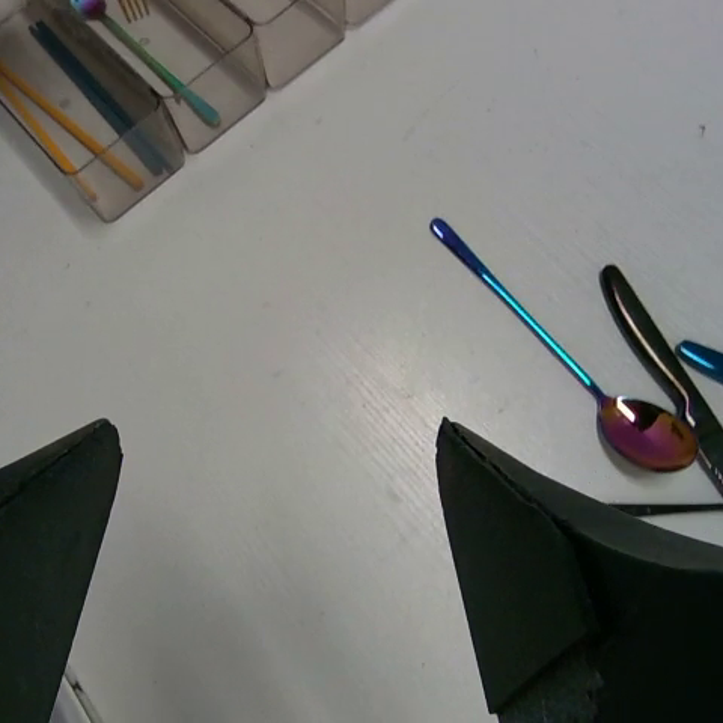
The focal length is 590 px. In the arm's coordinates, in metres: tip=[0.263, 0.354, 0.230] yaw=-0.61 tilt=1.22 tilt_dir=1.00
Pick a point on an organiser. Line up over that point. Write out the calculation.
Organiser: pixel (298, 30)
Going straight down, the gripper lands at: (328, 514)
Offset right in the image: about -0.017 m
Offset up in the image: about 0.321 m
Image right, in the arm's axes = (cos(yaw), sin(yaw)) = (cos(-0.61), sin(-0.61)) = (0.820, -0.573)
Image up, in the arm's axes = (-sin(yaw), cos(yaw)) = (0.573, 0.820)
Move = offset right * image right + offset up * image up = -0.017 * (0.820, -0.573) + 0.321 * (0.573, 0.820) = (0.170, 0.273) m
New position = tip + move = (0.263, 0.354) + (0.170, 0.273) = (0.433, 0.627) m
Distance to move = sqrt(0.170^2 + 0.273^2) = 0.322 m
Already lined up (within 0.02 m)? 0.322 >= 0.02, so no
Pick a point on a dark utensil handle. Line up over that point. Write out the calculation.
Dark utensil handle: pixel (648, 342)
Going straight down, the gripper lands at: (328, 514)
Offset right in the image: about 0.194 m
Offset up in the image: about 0.100 m
Image right, in the arm's axes = (cos(yaw), sin(yaw)) = (cos(-0.61), sin(-0.61)) = (0.820, -0.573)
Image up, in the arm's axes = (-sin(yaw), cos(yaw)) = (0.573, 0.820)
Move = offset right * image right + offset up * image up = 0.194 * (0.820, -0.573) + 0.100 * (0.573, 0.820) = (0.216, -0.029) m
New position = tip + move = (0.263, 0.354) + (0.216, -0.029) = (0.479, 0.325) m
Distance to move = sqrt(0.216^2 + (-0.029)^2) = 0.218 m
Already lined up (within 0.02 m)? 0.218 >= 0.02, so no
